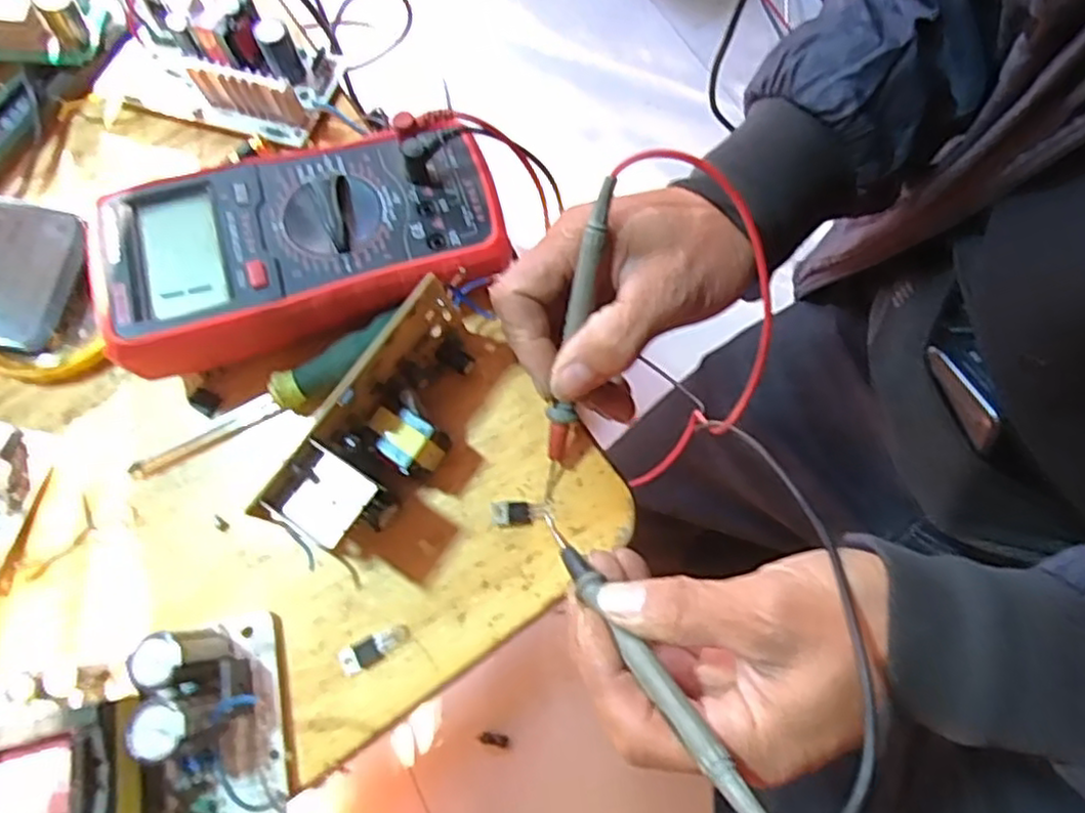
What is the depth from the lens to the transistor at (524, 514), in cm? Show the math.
Edges: (492, 514), (549, 512)
Real span across the view: about 2.6 cm
Span in pixels = sqrt((549 - 492)^2 + (514 - 512)^2) = 57 px
Focal length: about 710 px
Distance = focal length * real span / span in pixels = 710 * 2.6 / 57 = 32.4 cm
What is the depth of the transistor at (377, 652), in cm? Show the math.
Edges: (340, 665), (409, 632)
Real span across the view: about 3.3 cm
Span in pixels = sqrt((409 - 340)^2 + (665 - 632)^2) = 76 px
Distance = focal length * real span / span in pixels = 710 * 3.3 / 76 = 30.8 cm
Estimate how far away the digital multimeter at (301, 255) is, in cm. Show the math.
Edges: (94, 298), (499, 196)
Real span across the view: about 20.0 cm
Span in pixels = sqrt((499 - 94)^2 + (298 - 196)^2) = 418 px
Distance = focal length * real span / span in pixels = 710 * 20.0 / 418 = 34.0 cm
